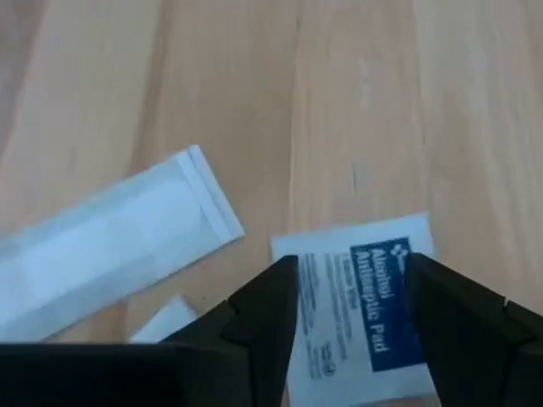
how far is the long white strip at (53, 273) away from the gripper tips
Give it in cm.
9.2
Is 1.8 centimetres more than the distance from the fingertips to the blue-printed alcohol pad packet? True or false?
false
